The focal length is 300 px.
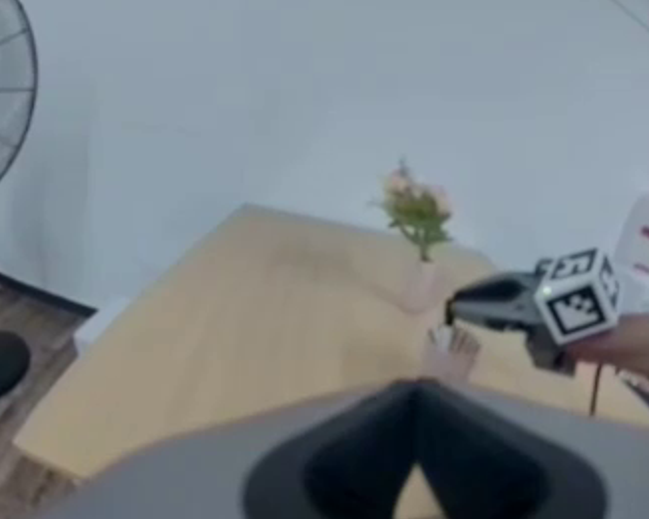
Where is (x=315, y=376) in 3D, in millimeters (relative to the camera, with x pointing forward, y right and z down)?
(443, -18, 173)

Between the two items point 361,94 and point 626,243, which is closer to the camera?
point 361,94

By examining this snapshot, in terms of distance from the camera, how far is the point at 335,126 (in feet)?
3.368

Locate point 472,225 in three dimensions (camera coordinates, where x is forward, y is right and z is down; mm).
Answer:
(1143, 614, -138)

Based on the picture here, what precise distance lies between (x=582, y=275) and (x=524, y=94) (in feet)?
3.679

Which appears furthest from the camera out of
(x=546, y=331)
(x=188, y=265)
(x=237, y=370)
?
(x=188, y=265)

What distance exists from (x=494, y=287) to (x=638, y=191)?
1.613 m

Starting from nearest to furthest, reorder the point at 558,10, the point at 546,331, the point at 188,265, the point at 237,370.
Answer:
1. the point at 546,331
2. the point at 237,370
3. the point at 188,265
4. the point at 558,10

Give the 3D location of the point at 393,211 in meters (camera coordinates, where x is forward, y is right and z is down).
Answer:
(0.571, 0.132, -0.094)

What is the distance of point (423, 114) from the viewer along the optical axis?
0.987 metres

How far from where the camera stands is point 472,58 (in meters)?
0.886

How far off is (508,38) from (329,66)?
0.719m

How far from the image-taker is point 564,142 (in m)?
0.968

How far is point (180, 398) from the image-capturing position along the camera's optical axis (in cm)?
36.9

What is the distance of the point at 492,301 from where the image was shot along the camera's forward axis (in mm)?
355

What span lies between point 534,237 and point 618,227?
592 millimetres

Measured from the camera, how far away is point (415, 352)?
520 mm

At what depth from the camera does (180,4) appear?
2.885 ft

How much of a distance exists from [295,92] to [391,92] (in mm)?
342

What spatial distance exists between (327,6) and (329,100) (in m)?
0.342

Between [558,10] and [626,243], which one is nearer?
[558,10]

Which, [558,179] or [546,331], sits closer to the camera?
[546,331]

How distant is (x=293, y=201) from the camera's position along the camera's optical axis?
114.1 centimetres
